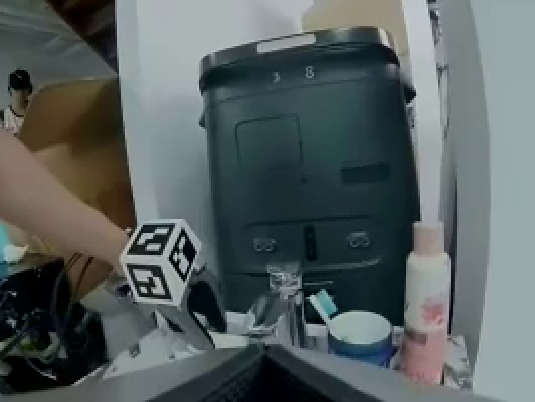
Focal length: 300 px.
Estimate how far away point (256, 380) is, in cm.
9.6
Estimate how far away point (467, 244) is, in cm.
47.1
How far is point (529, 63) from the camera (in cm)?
28.9
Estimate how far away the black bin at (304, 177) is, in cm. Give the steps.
True size ~ 49.8 cm
Edge pixels: (212, 185), (415, 170)
Size in pixels = sqrt((415 - 212)**2 + (185 - 170)**2) = 204 px
Distance from the camera = focal length * true size / size in pixels = 300 * 49.8 / 204 = 73.2 cm
